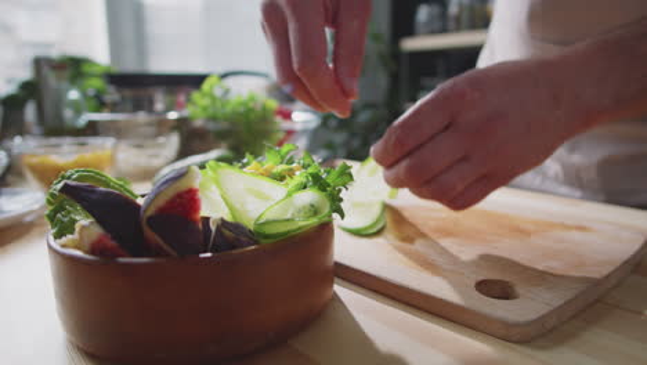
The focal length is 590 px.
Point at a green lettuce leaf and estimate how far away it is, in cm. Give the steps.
Position in the image: (69, 208)
Endpoints: (47, 219), (111, 177)
Span in pixels = √((111 − 47)² + (219 − 177)²) = 77 px
Actual span ≈ 5.0 cm
Distance = focal length × actual span / span in pixels = 590 × 5.0 / 77 = 38.3 cm
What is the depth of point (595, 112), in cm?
53.9
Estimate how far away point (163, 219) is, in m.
0.34
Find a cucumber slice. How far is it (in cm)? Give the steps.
Position in the image: (245, 192)
Endpoints: (208, 169), (270, 205)
Span in pixels = √((270 − 208)² + (205 − 169)²) = 72 px
Actual span ≈ 4.7 cm
Distance = focal length × actual span / span in pixels = 590 × 4.7 / 72 = 38.5 cm
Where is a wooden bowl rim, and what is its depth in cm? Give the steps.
Position in the image: (185, 257)
Endpoints: (50, 249), (332, 238)
Span in pixels = √((332 − 50)² + (249 − 238)²) = 282 px
Actual span ≈ 16.3 cm
Distance = focal length × actual span / span in pixels = 590 × 16.3 / 282 = 34.1 cm
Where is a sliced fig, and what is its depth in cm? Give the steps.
Position in the image: (174, 214)
Endpoints: (169, 255), (179, 170)
Span in pixels = √((179 − 169)² + (255 − 170)²) = 86 px
Actual span ≈ 4.9 cm
Distance = focal length × actual span / span in pixels = 590 × 4.9 / 86 = 33.6 cm
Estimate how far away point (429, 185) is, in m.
0.52
